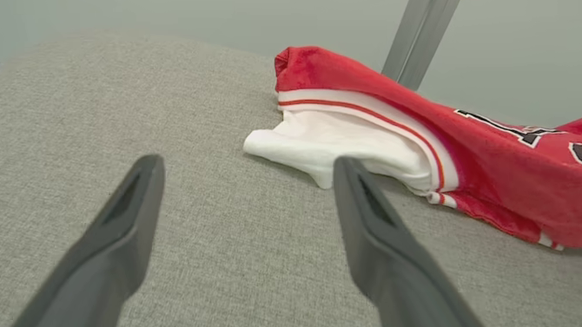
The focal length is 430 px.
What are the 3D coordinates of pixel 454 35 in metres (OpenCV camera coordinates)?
(0.265, -0.210, 0.725)

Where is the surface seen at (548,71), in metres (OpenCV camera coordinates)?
(0.420, -0.153, 0.745)

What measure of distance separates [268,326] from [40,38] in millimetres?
832

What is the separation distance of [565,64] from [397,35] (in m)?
0.270

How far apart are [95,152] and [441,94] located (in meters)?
0.660

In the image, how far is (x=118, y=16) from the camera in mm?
752

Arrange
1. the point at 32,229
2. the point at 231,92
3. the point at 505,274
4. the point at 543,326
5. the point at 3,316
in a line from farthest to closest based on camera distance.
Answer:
the point at 231,92, the point at 505,274, the point at 543,326, the point at 32,229, the point at 3,316

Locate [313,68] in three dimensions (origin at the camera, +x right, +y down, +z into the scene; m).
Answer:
(0.016, -0.074, 0.329)

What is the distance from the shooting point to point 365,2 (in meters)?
0.707

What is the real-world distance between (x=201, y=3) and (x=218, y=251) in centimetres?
61.1

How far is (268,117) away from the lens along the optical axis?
1.114ft

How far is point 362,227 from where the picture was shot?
0.087 m

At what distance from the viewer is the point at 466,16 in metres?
0.708

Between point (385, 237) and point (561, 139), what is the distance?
12.57 inches

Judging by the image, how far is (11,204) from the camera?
219 millimetres

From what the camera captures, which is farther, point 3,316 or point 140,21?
point 140,21

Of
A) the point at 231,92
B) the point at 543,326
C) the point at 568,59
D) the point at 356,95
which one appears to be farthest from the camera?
the point at 568,59

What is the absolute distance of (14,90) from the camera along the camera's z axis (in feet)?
1.018

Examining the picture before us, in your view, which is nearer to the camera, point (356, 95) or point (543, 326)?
point (543, 326)

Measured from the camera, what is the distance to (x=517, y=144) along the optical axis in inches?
10.45

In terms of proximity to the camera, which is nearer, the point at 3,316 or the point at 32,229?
the point at 3,316

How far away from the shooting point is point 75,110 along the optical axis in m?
0.298

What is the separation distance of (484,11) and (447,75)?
116 mm
